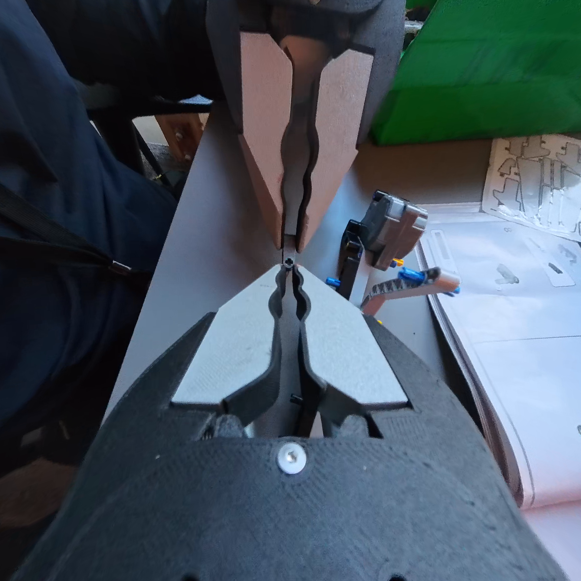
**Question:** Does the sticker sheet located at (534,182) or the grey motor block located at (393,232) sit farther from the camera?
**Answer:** sticker sheet

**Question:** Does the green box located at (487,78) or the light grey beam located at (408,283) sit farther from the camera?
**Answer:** green box

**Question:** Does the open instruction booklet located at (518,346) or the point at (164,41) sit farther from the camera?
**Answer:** point at (164,41)

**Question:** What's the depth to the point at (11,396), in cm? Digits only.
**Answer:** 16.4

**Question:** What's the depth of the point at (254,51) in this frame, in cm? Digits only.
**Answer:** 11.4

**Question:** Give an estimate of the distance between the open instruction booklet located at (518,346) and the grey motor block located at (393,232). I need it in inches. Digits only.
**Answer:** 4.2

